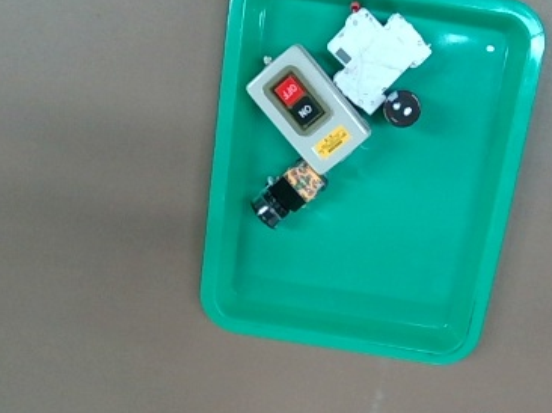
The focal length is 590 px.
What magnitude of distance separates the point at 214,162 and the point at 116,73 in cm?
12.4

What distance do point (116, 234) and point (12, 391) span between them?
219 millimetres

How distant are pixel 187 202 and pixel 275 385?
206mm

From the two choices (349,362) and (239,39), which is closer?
(239,39)

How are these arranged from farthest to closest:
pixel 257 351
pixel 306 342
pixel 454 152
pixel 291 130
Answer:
pixel 257 351
pixel 306 342
pixel 454 152
pixel 291 130

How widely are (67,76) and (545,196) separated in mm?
450

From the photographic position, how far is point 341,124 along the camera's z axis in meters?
0.474

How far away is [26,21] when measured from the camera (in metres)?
0.546

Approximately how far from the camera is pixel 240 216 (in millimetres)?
554

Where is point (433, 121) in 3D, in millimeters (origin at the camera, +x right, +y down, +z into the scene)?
(141, -76, 510)

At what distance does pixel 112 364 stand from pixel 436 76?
431 millimetres

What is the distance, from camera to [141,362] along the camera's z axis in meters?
0.615

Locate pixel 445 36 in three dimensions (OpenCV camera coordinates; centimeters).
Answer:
(14.6, -14.6, 49.0)

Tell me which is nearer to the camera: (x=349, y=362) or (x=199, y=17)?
(x=199, y=17)

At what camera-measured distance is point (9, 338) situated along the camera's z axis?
631mm

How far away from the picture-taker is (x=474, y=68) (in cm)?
49.3

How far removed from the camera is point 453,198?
52.3 cm

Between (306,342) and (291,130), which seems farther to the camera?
(306,342)

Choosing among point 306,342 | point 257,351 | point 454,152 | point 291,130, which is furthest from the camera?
point 257,351

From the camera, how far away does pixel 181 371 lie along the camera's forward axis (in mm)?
611

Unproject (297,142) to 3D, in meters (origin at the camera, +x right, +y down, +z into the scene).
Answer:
(0.019, -0.053, 0.481)

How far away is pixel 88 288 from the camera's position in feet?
1.978

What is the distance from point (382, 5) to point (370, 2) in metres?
0.010
